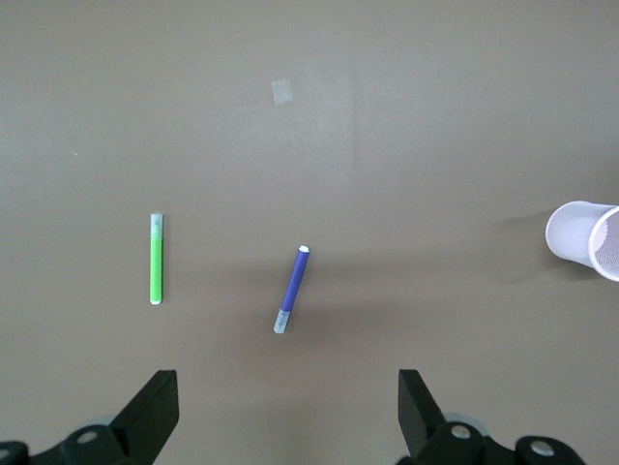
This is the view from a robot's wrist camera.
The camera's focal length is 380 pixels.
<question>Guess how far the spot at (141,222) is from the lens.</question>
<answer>The depth is 537 millimetres.</answer>
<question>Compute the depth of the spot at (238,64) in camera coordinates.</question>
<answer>About 496 millimetres from the camera.</answer>
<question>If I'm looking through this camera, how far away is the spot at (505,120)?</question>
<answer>490 millimetres.</answer>
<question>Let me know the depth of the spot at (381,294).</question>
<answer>I'd say 535 millimetres.</answer>
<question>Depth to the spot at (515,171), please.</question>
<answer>About 499 millimetres.</answer>
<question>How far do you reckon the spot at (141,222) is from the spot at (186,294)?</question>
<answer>My estimate is 123 millimetres.</answer>
